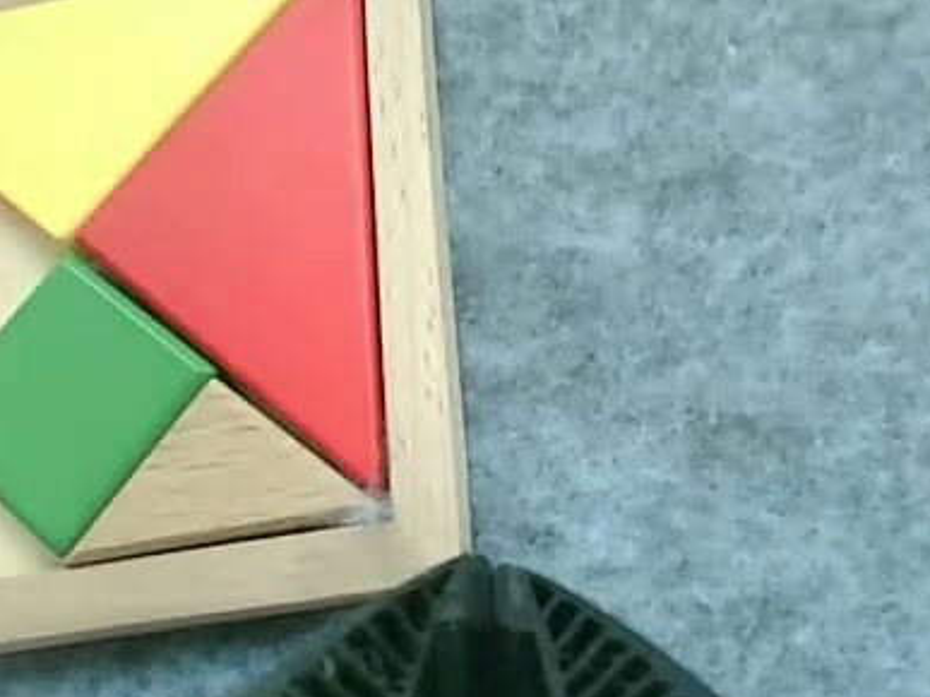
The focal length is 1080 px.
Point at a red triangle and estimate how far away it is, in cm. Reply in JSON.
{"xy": [239, 227], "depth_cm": 16.4}
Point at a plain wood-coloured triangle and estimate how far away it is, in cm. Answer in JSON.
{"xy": [229, 479], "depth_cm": 15.2}
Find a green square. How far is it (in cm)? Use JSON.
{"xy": [80, 388], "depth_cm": 16.0}
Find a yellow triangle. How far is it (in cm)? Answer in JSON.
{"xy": [51, 94], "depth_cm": 17.8}
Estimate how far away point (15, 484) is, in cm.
15.8
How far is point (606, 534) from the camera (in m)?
0.148
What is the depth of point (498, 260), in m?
0.164
